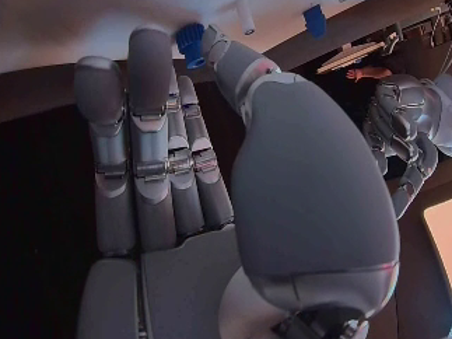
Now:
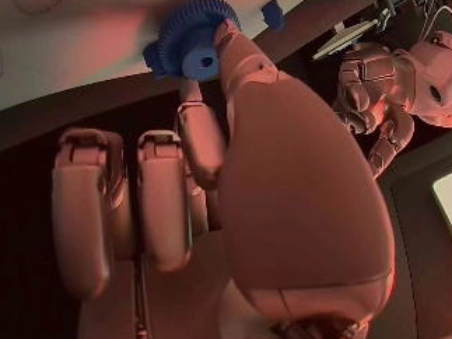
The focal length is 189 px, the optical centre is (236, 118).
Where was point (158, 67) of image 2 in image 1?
[194, 55]
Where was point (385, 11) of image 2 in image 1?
[393, 36]
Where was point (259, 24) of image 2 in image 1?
[294, 29]
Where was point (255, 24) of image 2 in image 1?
[290, 28]
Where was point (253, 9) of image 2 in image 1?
[296, 11]
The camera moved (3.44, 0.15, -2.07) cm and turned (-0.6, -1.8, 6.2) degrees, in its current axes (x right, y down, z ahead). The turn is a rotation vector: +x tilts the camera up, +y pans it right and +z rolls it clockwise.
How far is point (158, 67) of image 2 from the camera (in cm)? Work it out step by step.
Match in image 1: (194, 55)
Lens distortion: too large to triangulate
Depth by eye ≈ 13.9 cm
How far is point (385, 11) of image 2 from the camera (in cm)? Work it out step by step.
Match in image 1: (393, 36)
Lens distortion: too large to triangulate
Depth by eye ≈ 93.5 cm
